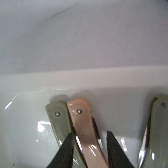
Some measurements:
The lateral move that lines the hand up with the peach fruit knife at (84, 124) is 7 millimeters to the left.
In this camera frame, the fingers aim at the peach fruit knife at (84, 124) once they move up.
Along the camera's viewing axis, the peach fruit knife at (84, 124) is 94 millimeters out.
